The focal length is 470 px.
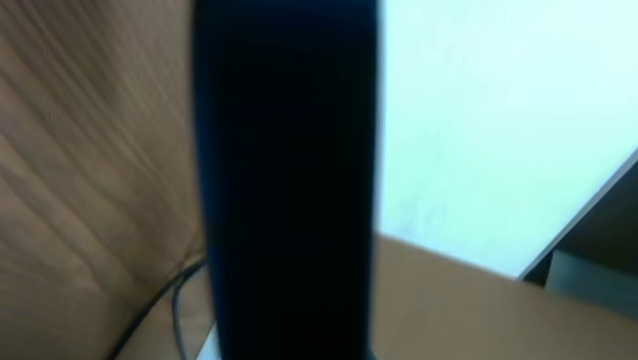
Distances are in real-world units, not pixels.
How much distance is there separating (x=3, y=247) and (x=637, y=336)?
0.974 m

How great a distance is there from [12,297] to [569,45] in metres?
0.443

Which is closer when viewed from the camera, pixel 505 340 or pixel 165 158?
pixel 165 158

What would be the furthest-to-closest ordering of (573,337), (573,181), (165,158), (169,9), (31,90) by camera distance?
(573,337) > (573,181) > (165,158) > (169,9) > (31,90)

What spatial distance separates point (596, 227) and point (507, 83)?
377 millimetres

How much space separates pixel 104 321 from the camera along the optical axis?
32.2cm

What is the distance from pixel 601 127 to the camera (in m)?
0.476

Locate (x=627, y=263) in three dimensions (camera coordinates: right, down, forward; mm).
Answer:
(524, 142, 779)

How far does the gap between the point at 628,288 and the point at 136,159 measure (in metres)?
0.926

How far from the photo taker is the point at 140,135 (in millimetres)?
294

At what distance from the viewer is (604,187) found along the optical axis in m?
0.573

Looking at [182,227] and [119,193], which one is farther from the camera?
[182,227]

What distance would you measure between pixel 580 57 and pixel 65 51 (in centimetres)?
39.6

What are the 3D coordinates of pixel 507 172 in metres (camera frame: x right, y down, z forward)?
(0.243, -0.009, 0.602)

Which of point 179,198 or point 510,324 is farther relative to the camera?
point 510,324

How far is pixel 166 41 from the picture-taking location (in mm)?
288

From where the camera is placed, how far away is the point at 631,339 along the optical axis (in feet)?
2.696

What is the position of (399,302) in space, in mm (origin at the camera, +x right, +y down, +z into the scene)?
(157, 240, 908)

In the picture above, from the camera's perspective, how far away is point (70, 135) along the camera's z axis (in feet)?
0.796

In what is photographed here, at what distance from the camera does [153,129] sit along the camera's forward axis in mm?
305

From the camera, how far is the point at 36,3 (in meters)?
0.204

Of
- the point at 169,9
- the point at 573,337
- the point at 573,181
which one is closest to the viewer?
the point at 169,9

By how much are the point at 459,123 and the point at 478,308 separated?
18.84 inches
